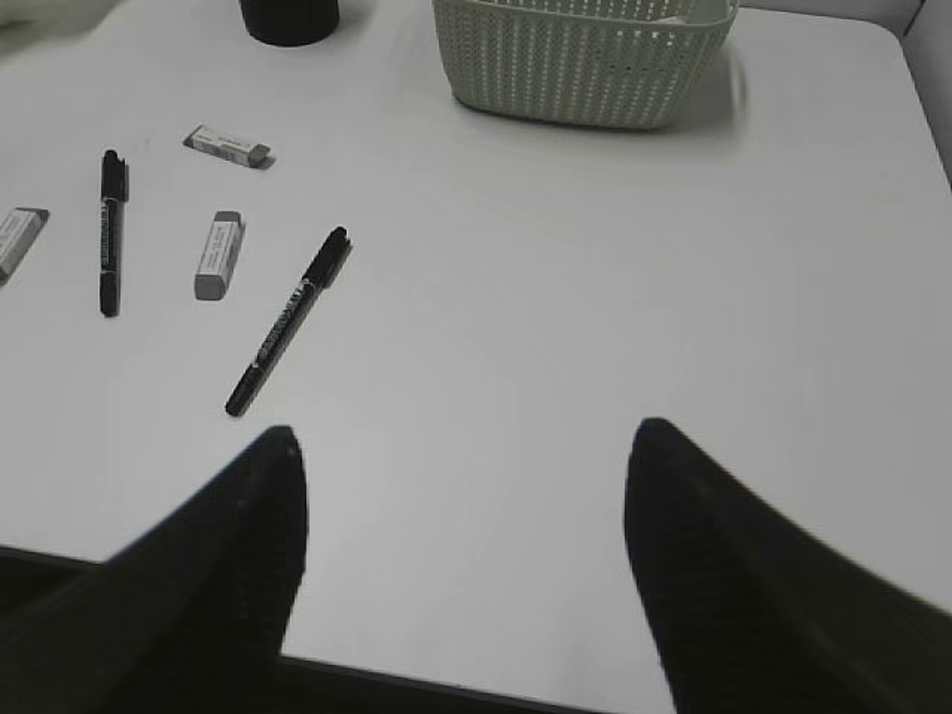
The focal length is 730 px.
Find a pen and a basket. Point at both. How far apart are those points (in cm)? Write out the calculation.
Pen: at (286, 319), depth ≈ 40.2 cm
Basket: at (580, 61), depth ≈ 47.8 cm
Gap in the image plane ≈ 24.1 cm
Depth gap = 47.8 - 40.2 = 7.6 cm
Straight-line distance = √(gap in the image plane² + depth gap²) = √(24.1² + 7.6²) = 25.3 cm
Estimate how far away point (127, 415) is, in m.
0.372
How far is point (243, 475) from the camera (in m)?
0.098
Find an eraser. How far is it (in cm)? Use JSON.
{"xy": [217, 253], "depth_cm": 42.6}
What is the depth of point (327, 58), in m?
0.564
